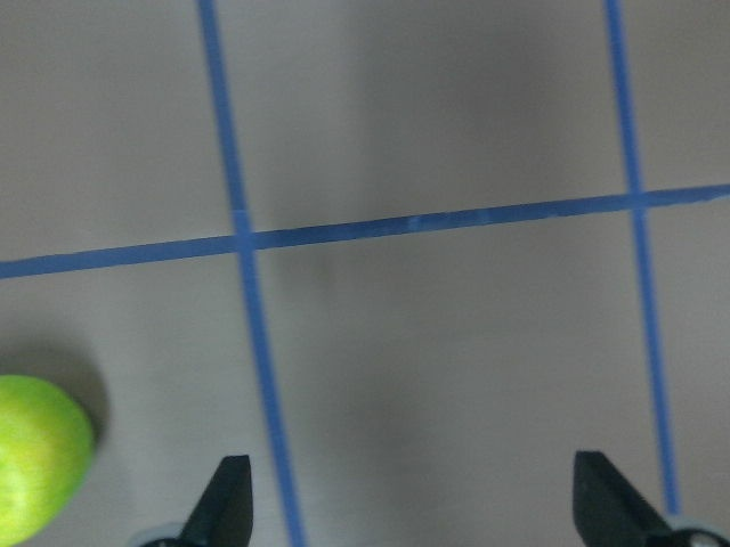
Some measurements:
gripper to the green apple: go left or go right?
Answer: Left.
